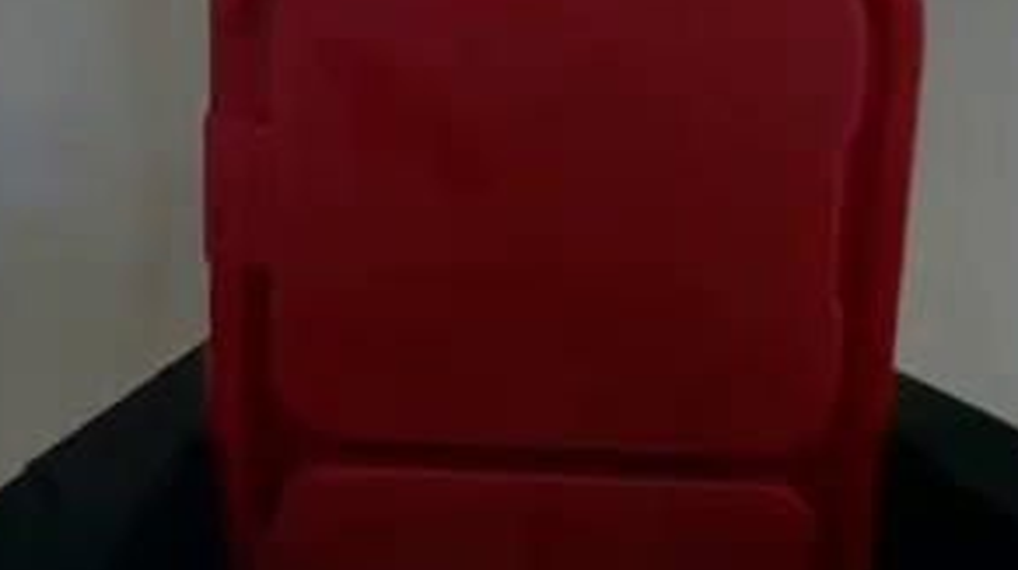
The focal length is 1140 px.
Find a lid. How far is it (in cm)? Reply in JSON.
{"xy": [554, 236], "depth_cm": 7.3}
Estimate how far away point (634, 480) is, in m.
0.07
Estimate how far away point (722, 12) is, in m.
0.07
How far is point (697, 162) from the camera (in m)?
0.07
